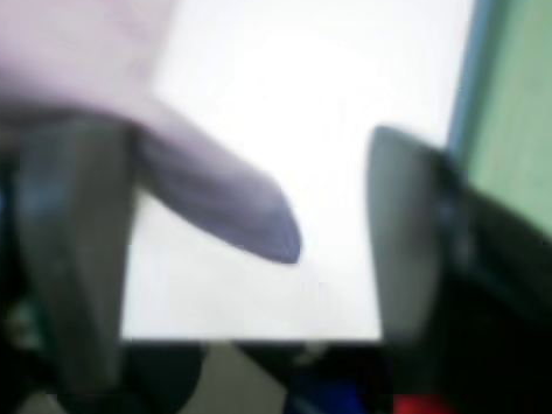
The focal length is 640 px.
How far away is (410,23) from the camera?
0.602 ft

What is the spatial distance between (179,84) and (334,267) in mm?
70

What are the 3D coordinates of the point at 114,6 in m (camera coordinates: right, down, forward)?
(-0.038, -0.047, 0.150)

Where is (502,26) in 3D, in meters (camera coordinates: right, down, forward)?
(0.066, -0.053, 0.193)

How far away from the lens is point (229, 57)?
0.537ft

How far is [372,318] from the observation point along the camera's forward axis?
199 mm

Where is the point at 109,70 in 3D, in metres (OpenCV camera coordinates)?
(-0.039, -0.032, 0.149)

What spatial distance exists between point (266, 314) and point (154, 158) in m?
0.06

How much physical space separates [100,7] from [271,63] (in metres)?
0.05

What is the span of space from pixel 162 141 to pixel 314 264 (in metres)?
0.06

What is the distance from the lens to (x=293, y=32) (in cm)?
16.9

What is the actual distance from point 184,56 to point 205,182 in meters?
0.03

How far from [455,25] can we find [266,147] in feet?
0.22

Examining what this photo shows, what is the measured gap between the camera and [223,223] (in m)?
0.17

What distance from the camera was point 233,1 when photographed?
0.530ft

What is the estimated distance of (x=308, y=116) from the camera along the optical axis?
0.577 feet

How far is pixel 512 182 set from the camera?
0.676ft

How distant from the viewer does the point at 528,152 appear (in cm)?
20.6
